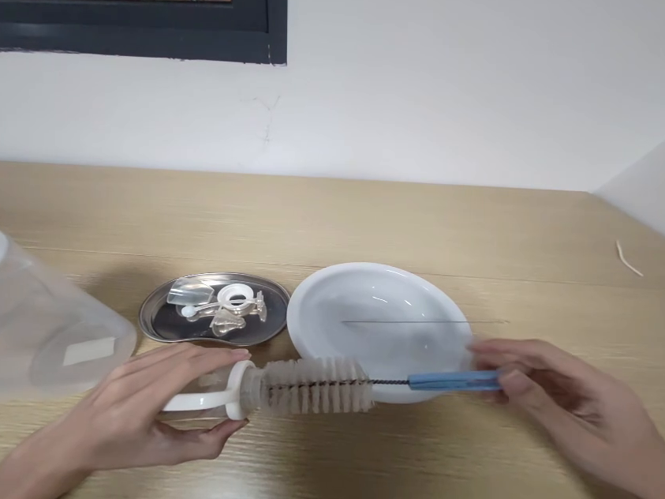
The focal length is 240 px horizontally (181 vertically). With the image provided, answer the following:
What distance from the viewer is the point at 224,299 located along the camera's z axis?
323 mm

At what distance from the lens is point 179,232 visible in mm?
437

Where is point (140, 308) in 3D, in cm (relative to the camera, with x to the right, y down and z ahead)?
(-25.2, 10.3, 28.4)

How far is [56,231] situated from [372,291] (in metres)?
0.622

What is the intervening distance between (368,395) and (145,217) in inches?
21.50

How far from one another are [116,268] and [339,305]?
14.08 inches

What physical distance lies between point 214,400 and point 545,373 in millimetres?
258

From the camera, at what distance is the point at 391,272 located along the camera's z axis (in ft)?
1.064

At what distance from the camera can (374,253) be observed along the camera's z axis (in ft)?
1.486

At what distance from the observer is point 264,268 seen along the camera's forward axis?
39.3 centimetres

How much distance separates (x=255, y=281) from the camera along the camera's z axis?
339mm

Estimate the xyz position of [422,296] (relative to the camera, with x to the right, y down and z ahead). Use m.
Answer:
(0.107, 0.077, 0.321)

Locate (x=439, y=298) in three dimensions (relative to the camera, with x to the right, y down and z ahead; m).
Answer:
(0.127, 0.079, 0.321)

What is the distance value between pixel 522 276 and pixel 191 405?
0.519 metres

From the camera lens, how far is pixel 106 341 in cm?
25.4

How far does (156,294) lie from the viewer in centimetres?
30.3

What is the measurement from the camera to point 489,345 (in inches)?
8.58
